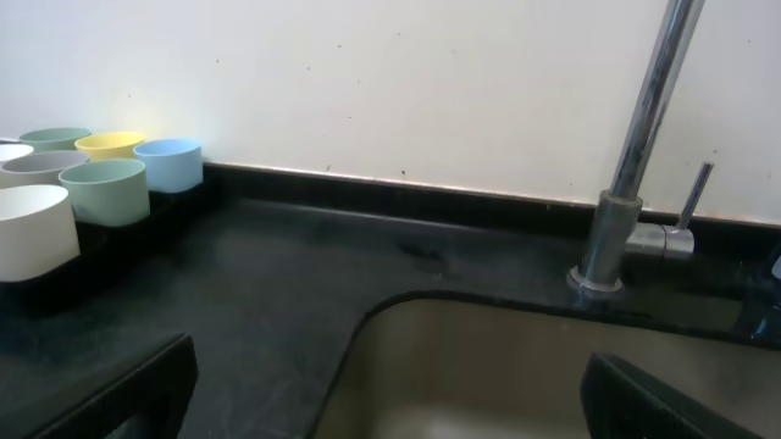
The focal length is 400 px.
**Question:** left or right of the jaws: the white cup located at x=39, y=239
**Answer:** Left, as far as I can tell.

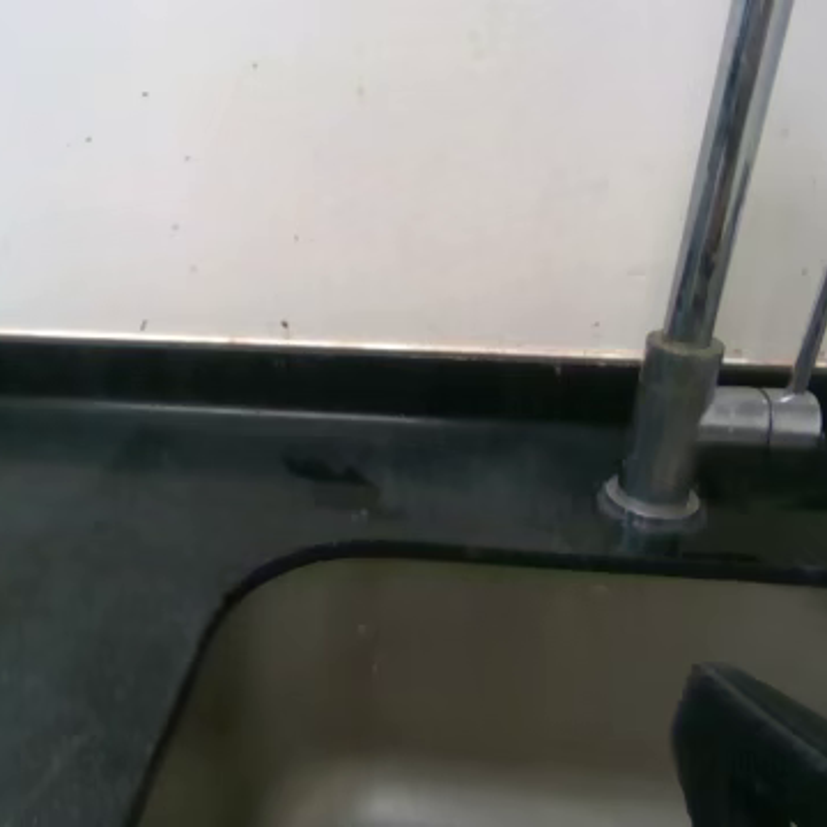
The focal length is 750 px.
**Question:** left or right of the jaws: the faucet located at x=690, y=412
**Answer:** Right, as far as I can tell.

